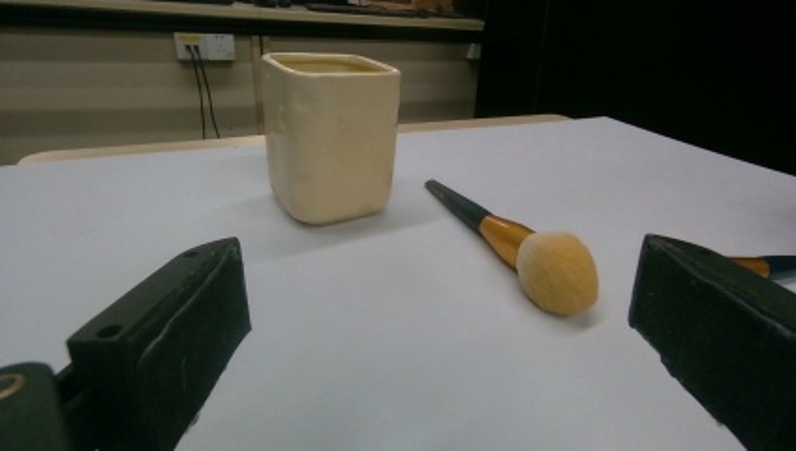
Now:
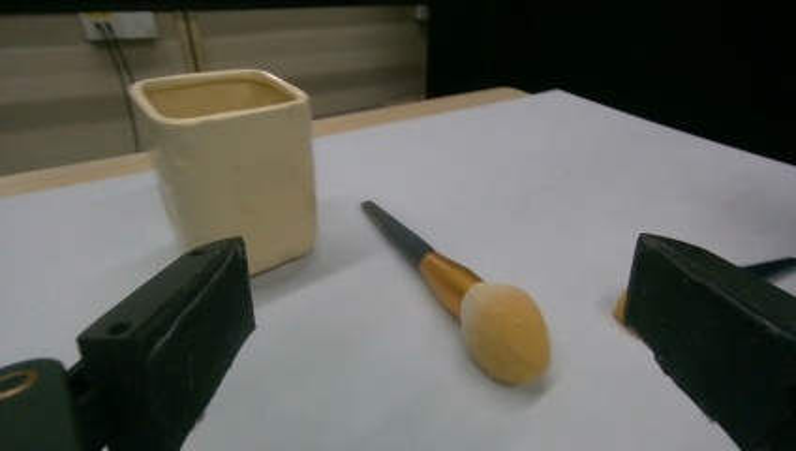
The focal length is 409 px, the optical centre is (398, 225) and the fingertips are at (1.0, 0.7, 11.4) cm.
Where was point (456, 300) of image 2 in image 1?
[513, 249]
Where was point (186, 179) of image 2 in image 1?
[303, 123]
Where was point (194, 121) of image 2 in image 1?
[317, 75]
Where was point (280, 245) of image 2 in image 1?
[361, 197]
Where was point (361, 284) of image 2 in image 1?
[427, 238]
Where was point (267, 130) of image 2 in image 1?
[368, 92]
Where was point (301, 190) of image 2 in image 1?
[385, 151]
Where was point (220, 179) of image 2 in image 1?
[328, 128]
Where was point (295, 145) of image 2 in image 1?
[387, 109]
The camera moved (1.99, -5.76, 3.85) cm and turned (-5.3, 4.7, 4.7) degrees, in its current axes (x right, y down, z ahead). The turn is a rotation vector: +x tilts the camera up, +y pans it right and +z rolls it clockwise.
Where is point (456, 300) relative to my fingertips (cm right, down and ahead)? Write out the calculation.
In image 1: (513, 249)
Lens distortion: small
Without the rotation = (513, 249) rotated by (5.3, -4.7, -4.7) degrees = (478, 203)
Disparity in y = 203 - 300 = -97 px
Pixels from centre = 203 - 225 = -22 px
Depth = (focal length × move down - pixels from centre × move ahead) / disparity = (409 × (-5.76) - (-22) × 3.85) / (-97) = (-2355.84 - (-84.7)) / (-97) = -2271.14 / (-97) = 23.4 cm
Right of the camera = (x - centre x) × depth / focal length = (456 - 398) × 23.4 / 409 = 3.3 cm
Down from the camera = (y - centre y) × depth / focal length = (300 - 225) × 23.4 / 409 = 4.3 cm
Offset = (right, down, depth) - fingertips = (3.3, 4.3, 23.4) - (1.0, 0.7, 11.4) = (2.3, 3.6, 12.0) cm
Between the fingers? no
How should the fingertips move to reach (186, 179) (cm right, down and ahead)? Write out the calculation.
In image 1: (303, 123)
Lens distortion: small
Without the rotation = (303, 123) rotated by (5.3, -4.7, -4.7) degrees = (254, 89)
Disparity in y = 89 - 179 = -90 px
Pixels from centre = 89 - 225 = -136 px
Depth = (focal length × move down - pixels from centre × move ahead) / disparity = (409 × (-5.76) - (-136) × 3.85) / (-90) = (-2355.84 - (-523.6)) / (-90) = -1832.24 / (-90) = 20.4 cm
Right of the camera = (x - centre x) × depth / focal length = (186 - 398) × 20.4 / 409 = -10.6 cm
Down from the camera = (y - centre y) × depth / focal length = (179 - 225) × 20.4 / 409 = -2.3 cm
Offset = (right, down, depth) - fingertips = (-10.6, -2.3, 20.4) - (1.0, 0.7, 11.4) = (-11.6, -3.0, 9.0) cm
Between the fingers? no
